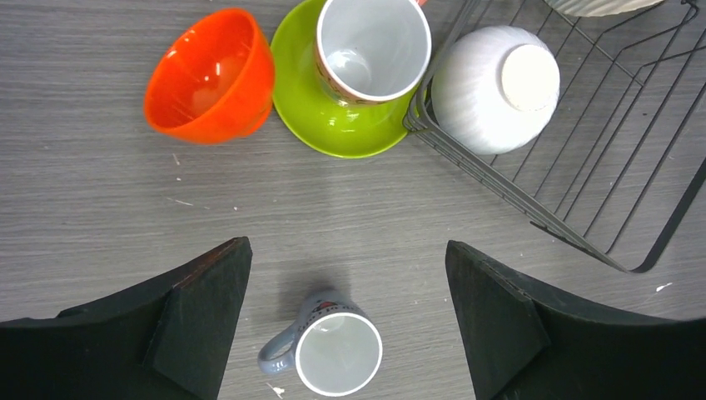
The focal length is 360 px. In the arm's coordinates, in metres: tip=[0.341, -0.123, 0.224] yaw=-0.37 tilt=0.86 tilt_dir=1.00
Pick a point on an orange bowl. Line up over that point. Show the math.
Orange bowl: at (211, 82)
Where the gripper would land: (298, 212)
Gap right in the picture ≈ -0.076 m
Gap up in the picture ≈ 0.112 m
Picture right, in the arm's axes = (cos(yaw), sin(yaw)) = (cos(-0.37), sin(-0.37)) = (0.932, -0.362)
Picture up, in the arm's axes = (-sin(yaw), cos(yaw)) = (0.362, 0.932)
Move = gap right × picture right + gap up × picture up = -0.076 × (0.932, -0.362) + 0.112 × (0.362, 0.932) = (-0.030, 0.132) m
Target = tip + move = (0.341, -0.123) + (-0.030, 0.132) = (0.311, 0.009) m
Distance to move = √((-0.030)² + 0.132²) = 0.135 m
Already lined up (within 0.02 m)? 0.135 ≥ 0.02, so no
